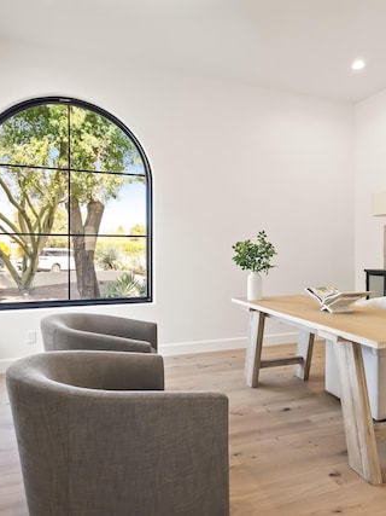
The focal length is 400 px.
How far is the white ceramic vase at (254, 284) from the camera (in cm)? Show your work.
Edges: (254, 272), (254, 300)
True size ≈ 22.8 cm
Apparent size = 300 − 272 = 28 px
Depth = focal length × true size / apparent size = 400 × 22.8 / 28 = 325.7 cm
